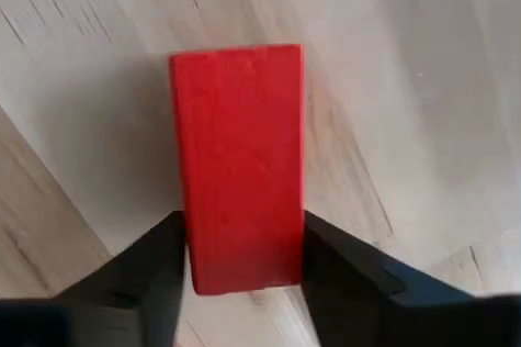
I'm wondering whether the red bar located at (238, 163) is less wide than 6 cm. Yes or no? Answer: Yes
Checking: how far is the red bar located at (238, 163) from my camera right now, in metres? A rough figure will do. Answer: 0.08 m
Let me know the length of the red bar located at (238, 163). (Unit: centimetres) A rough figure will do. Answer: 6 cm
